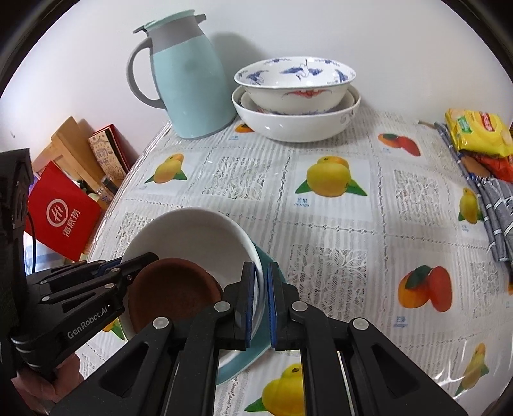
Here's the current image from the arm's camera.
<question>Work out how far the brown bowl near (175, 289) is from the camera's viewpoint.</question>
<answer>120 mm</answer>
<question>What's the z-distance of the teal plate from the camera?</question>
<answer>114 mm</answer>
